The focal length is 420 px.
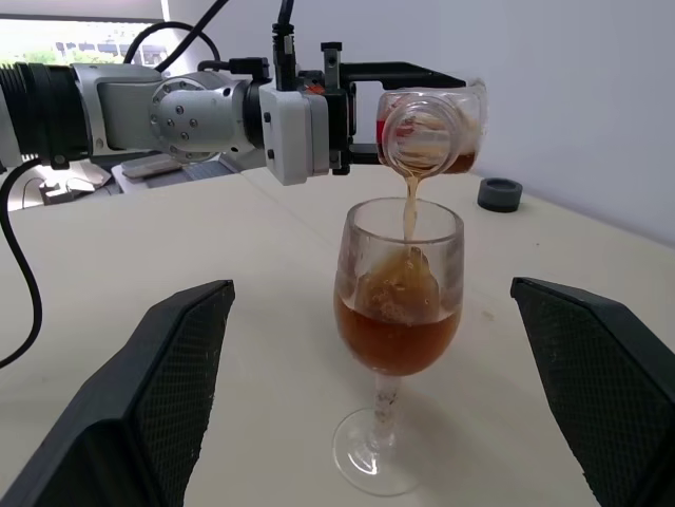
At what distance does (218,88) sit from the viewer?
0.872ft

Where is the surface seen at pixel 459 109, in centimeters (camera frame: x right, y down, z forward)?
(6.2, -6.7, 19.6)

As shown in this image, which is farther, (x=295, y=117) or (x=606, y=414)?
(x=295, y=117)

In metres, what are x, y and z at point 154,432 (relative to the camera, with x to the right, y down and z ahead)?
(-0.026, 0.027, 0.062)

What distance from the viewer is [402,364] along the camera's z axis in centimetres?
20.7

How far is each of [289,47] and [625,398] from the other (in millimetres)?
210

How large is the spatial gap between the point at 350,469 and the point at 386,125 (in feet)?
0.718

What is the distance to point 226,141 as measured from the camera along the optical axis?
0.900 ft

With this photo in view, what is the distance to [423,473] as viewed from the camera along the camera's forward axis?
274mm

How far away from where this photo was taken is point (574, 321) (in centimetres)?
7.8

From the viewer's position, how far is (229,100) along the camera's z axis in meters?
0.260

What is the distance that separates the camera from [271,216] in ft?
2.072

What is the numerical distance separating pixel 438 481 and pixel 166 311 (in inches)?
10.16

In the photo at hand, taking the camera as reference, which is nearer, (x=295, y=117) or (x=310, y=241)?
(x=295, y=117)

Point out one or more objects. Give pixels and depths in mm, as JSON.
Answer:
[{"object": "drink", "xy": [400, 336], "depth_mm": 198}]

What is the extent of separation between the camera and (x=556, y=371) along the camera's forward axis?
0.276 ft

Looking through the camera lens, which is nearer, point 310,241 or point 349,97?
point 349,97

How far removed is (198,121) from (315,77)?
8.2 centimetres
